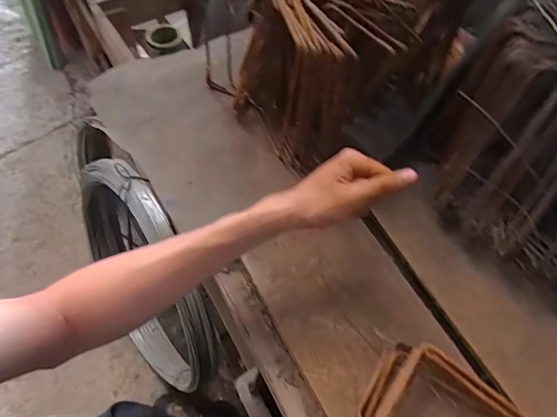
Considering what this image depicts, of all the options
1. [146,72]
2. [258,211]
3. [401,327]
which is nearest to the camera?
[258,211]

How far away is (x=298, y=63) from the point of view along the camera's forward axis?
41.9cm

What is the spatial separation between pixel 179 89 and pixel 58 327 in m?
0.40

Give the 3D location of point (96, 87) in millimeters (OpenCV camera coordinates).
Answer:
(-283, -187, 649)

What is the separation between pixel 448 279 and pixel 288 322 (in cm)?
20.8

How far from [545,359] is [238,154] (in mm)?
445

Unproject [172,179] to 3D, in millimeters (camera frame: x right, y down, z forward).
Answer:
(-142, -40, 563)

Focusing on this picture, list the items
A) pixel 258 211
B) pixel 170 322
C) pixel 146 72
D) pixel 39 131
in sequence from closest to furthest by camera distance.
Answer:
pixel 258 211 < pixel 146 72 < pixel 170 322 < pixel 39 131

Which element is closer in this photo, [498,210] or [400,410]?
[400,410]

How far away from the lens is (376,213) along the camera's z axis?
531 mm

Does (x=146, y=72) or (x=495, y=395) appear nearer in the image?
(x=495, y=395)

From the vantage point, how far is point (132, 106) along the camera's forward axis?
0.63 meters

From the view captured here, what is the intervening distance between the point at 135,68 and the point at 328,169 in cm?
39.7

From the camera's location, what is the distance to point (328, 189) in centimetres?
38.7

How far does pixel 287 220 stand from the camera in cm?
38.9

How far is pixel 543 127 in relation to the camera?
41.6cm

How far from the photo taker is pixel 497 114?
44.6 cm

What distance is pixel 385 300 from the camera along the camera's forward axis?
486 millimetres

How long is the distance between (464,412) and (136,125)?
0.56m

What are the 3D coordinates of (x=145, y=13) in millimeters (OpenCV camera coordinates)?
(-392, -576, 1236)

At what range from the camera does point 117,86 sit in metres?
0.64

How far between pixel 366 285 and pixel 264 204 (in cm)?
17.7
